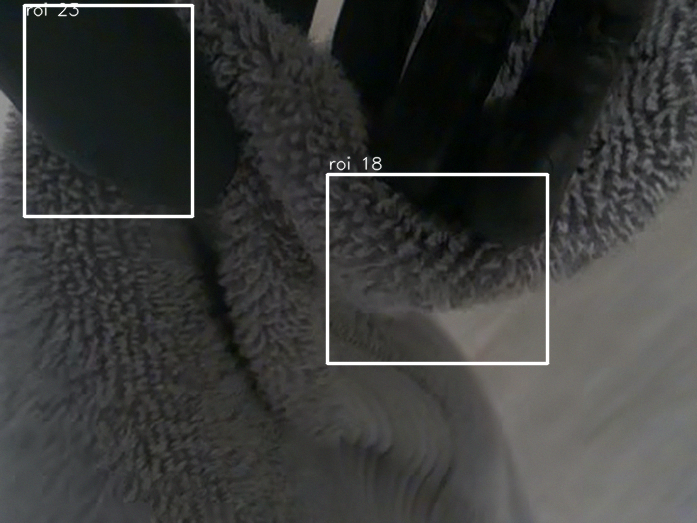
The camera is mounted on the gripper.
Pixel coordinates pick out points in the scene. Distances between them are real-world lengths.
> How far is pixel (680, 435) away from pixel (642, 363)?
Pixel (680, 435) and pixel (642, 363) are 6.6 cm apart.
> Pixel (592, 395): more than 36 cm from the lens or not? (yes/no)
Yes
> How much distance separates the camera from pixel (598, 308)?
Looking through the camera, pixel (598, 308) is about 63.4 cm away.
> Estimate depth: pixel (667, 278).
The range from the camera to pixel (667, 278) is 61.0 cm.
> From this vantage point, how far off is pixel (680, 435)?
The camera sees pixel (680, 435) at a depth of 59.1 cm.
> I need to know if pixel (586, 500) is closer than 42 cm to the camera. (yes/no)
No
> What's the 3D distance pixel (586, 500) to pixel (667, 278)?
The segment joining pixel (586, 500) and pixel (667, 278) has a length of 21.1 cm.
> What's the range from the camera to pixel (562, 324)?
Along the camera's viewing axis, pixel (562, 324) is 64.8 cm out.
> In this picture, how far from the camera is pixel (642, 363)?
Along the camera's viewing axis, pixel (642, 363) is 61.2 cm out.
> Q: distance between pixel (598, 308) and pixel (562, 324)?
Measured in 3D, the distance from pixel (598, 308) to pixel (562, 324) is 3.5 cm.
